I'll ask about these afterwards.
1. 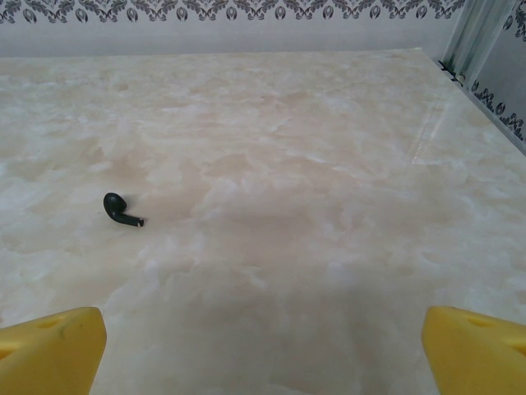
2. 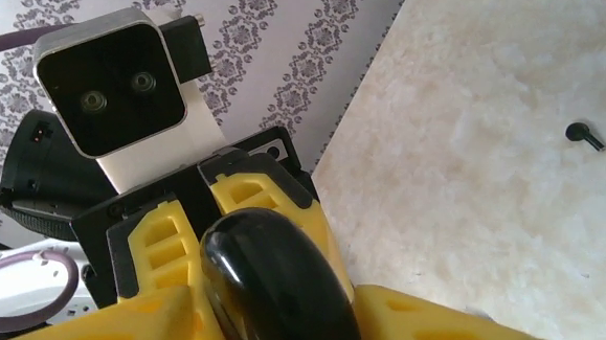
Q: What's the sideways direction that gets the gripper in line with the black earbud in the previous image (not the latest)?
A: left
